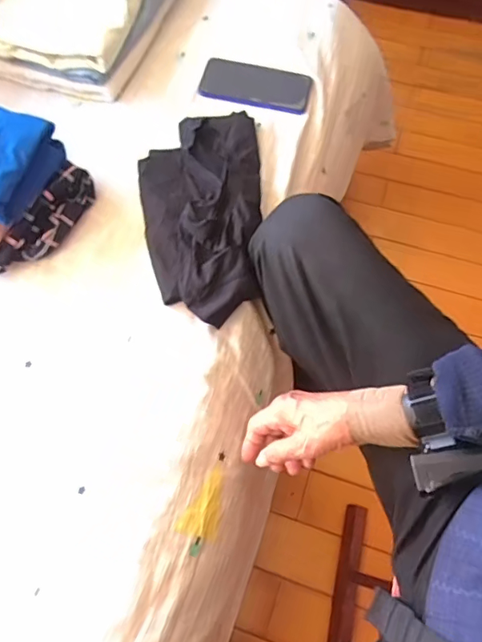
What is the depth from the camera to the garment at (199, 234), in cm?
59.3
